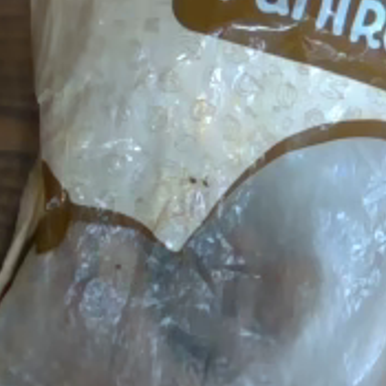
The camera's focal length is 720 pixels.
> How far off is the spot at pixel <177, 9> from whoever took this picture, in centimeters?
15.9 centimeters
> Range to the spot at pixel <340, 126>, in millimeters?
169 millimeters
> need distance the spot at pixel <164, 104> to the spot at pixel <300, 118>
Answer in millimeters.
32 millimeters
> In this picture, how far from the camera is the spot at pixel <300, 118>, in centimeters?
16.7 centimeters
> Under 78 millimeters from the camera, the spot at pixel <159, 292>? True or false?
false
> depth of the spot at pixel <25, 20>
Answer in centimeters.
18.9 centimeters
